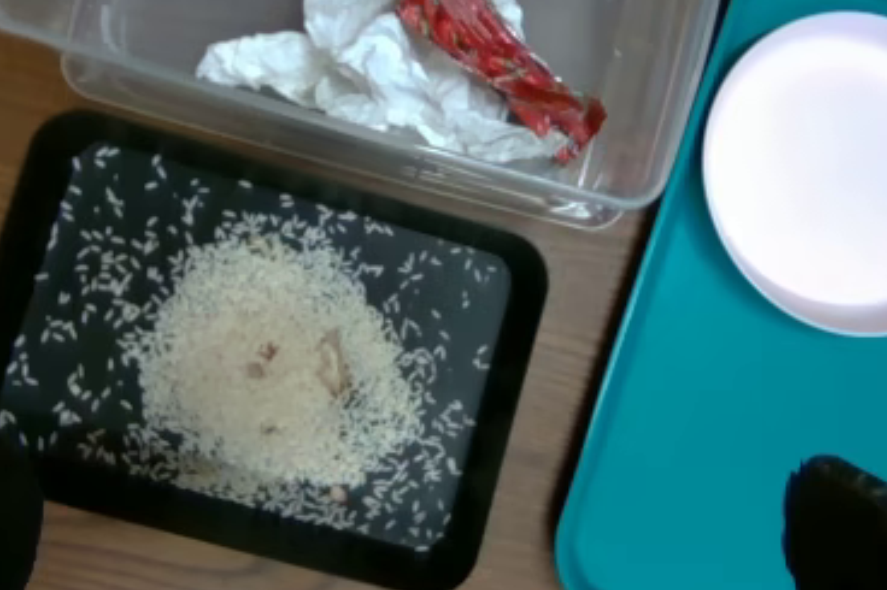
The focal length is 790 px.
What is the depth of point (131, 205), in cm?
42.3
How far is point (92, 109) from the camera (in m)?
0.426
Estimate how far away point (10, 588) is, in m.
0.089
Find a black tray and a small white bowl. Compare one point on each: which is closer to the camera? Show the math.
Black tray: pixel (85, 485), depth ≈ 40.7 cm
Small white bowl: pixel (856, 145), depth ≈ 46.5 cm
Depths: 40.7 < 46.5
Closer: black tray
